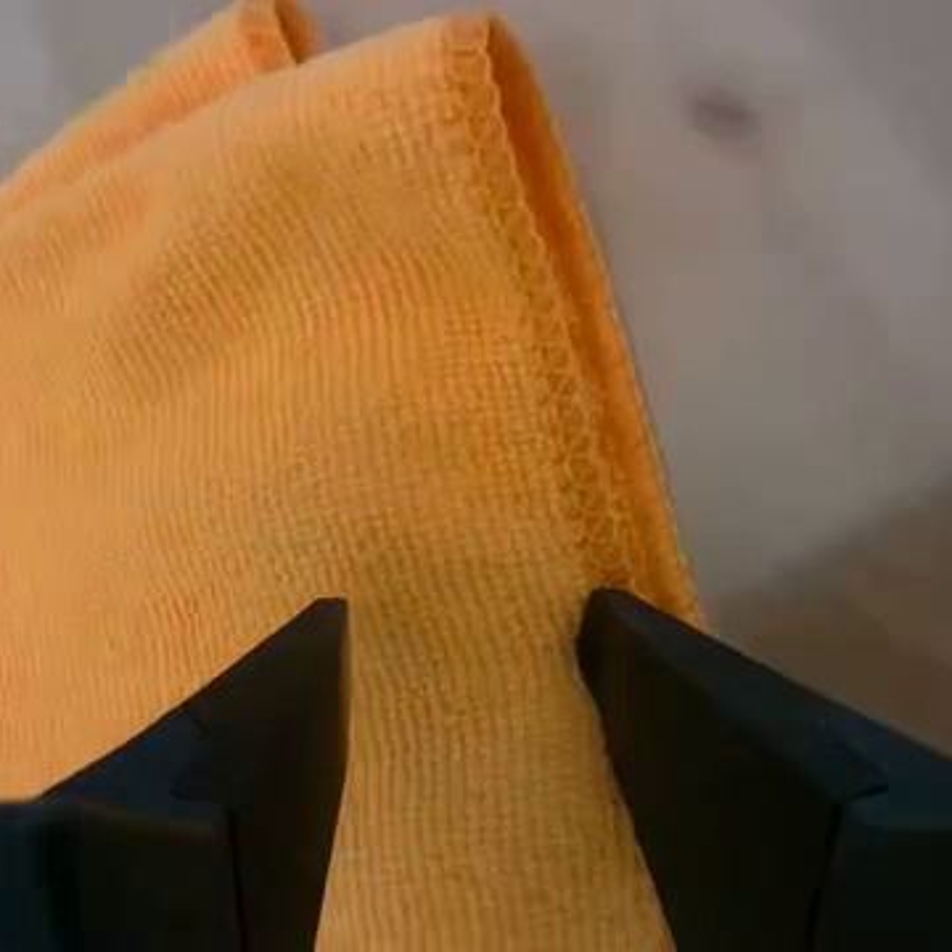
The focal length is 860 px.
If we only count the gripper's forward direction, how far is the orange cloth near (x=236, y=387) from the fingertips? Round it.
roughly 0.03 m
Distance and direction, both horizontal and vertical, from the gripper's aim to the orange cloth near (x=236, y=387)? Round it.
0.03 m to the left and 0.03 m up
